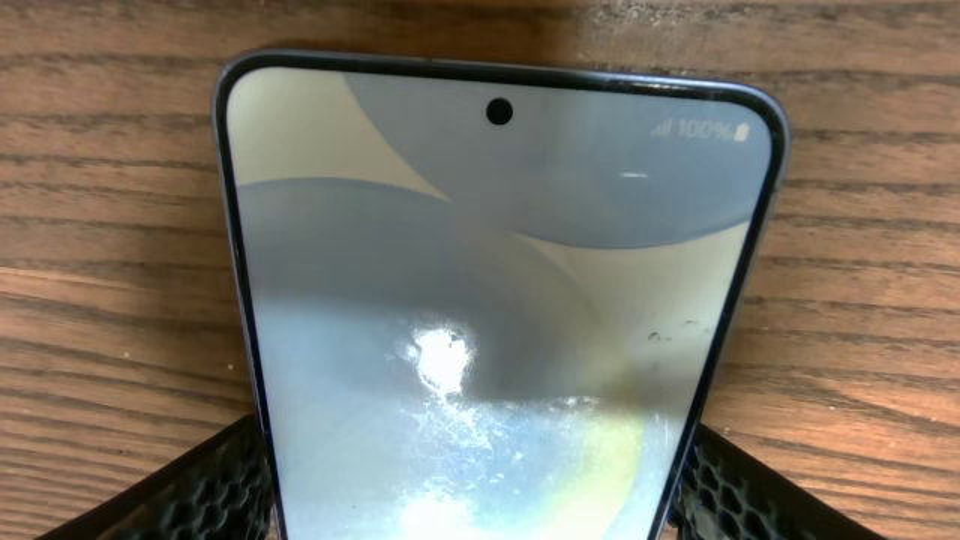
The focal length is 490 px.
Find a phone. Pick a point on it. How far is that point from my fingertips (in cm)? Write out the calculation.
Where the fingertips would meet: pixel (476, 443), depth ≈ 9.5 cm
Phone: pixel (495, 216), depth ≈ 7.0 cm
Forward = object depth − fingertip depth = 7.0 − 9.5 = -2.5 cm
Right of the fingertips ≈ 0.3 cm
Down from the fingertips ≈ -4.1 cm
Straight-line distance = √(forward² + right² + down²) = √((-2.5)² + 0.3² + (-4.1)²) = 4.8 cm
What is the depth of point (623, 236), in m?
0.071
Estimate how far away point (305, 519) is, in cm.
9.5
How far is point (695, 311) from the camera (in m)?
0.076
